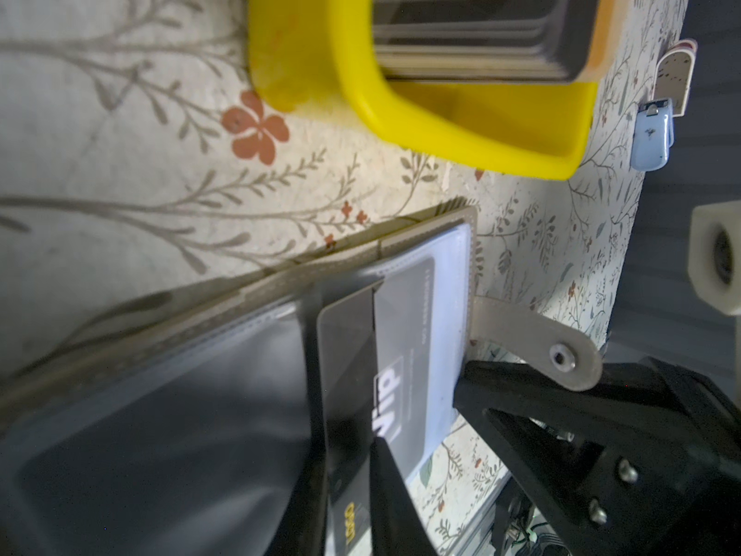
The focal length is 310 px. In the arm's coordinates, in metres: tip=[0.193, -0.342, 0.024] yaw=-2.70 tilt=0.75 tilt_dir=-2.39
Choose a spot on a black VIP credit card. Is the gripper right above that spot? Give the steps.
Black VIP credit card: at (348, 356)
Spot straight below the gripper: (345, 458)
Gap right in the picture ~ 0.002 m
Gap up in the picture ~ 0.031 m
Picture right, in the arm's axes = (cos(yaw), sin(yaw)) = (cos(-2.70), sin(-2.70)) = (-0.904, -0.427)
Picture up, in the arm's axes = (-sin(yaw), cos(yaw)) = (0.427, -0.904)
Move = gap right * picture right + gap up * picture up = 0.002 * (-0.904, -0.427) + 0.031 * (0.427, -0.904) = (0.011, -0.029) m
Goal = tip + move = (0.193, -0.342) + (0.011, -0.029) = (0.204, -0.371) m
Distance to move = sqrt(0.011**2 + (-0.029)**2) = 0.031 m
Lined up (within 0.02 m)? 0.031 >= 0.02, so no
